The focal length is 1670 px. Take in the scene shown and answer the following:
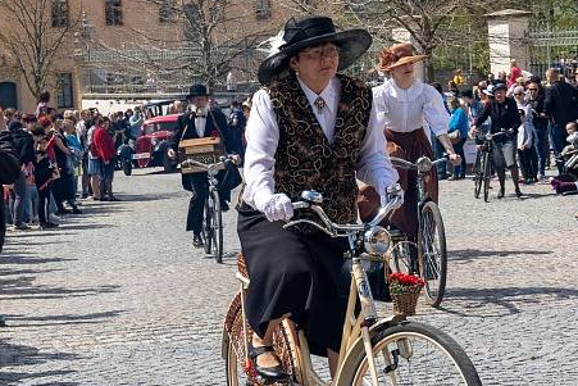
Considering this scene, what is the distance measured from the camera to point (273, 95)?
681 centimetres

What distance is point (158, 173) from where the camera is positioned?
152 feet

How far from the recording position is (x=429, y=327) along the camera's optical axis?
18.9ft

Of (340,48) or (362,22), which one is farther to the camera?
(362,22)

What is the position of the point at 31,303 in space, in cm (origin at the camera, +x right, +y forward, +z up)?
(-232, 1510, -99)

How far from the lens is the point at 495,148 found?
25294 millimetres

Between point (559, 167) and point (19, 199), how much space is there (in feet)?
27.8

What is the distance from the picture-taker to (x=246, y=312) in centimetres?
671

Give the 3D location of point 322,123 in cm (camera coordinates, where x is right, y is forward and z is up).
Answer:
(14, 685, 28)

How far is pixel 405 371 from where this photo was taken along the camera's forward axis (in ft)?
19.3

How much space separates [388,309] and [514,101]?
1460cm

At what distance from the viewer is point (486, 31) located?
39735 millimetres

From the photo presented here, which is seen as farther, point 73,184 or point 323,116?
point 73,184

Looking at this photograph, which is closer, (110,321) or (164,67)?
(110,321)

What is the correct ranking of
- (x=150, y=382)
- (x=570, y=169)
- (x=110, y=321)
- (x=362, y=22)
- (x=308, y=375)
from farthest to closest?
(x=362, y=22) > (x=570, y=169) > (x=110, y=321) > (x=150, y=382) > (x=308, y=375)

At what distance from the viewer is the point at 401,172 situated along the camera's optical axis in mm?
12921

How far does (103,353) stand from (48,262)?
8.77m

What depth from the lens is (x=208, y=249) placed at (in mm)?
18243

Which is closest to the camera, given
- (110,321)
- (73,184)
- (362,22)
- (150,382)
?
(150,382)

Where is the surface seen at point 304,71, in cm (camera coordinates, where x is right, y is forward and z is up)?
(6, 682, 50)

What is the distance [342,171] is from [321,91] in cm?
34

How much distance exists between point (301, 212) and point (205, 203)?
39.0 feet

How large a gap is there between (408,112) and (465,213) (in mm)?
9335
